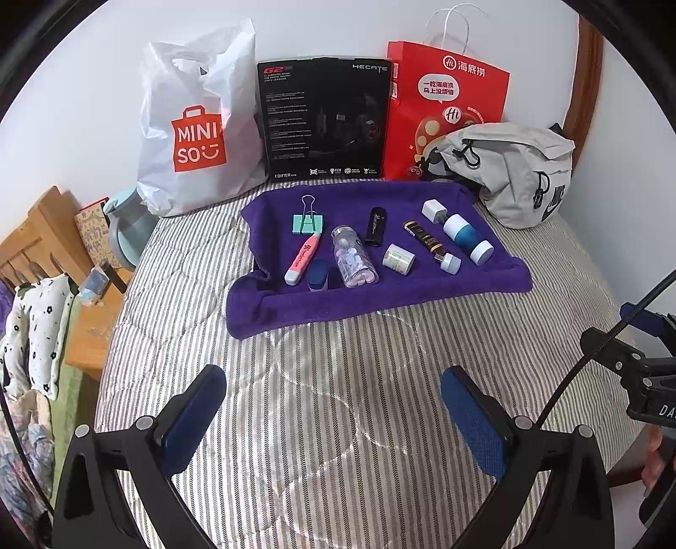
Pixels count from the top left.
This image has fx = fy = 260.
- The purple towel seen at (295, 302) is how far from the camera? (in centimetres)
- Approximately 25.8 cm.
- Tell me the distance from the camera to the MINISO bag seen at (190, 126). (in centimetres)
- Approximately 27.8 cm.
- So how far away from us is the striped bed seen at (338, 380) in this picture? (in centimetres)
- Approximately 24.3 cm.
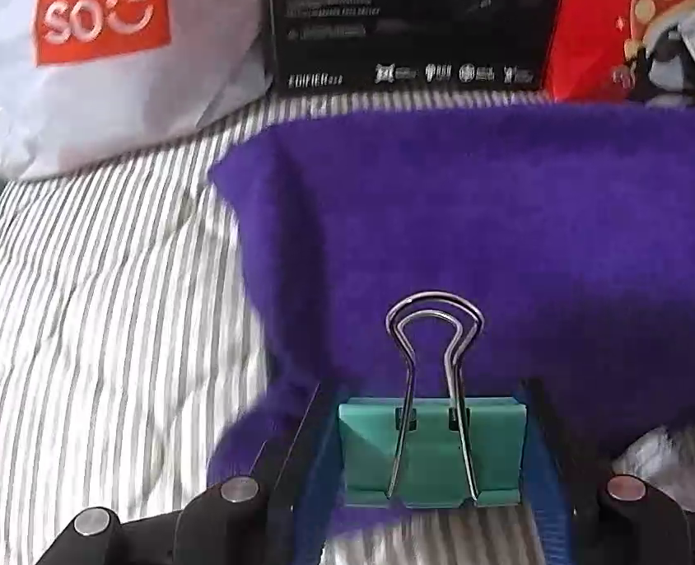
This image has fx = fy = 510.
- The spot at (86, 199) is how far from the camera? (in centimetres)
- Approximately 31.5 cm.
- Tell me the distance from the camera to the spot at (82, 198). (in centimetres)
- Approximately 31.6 cm.
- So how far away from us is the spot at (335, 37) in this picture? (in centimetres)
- Approximately 33.1 cm.
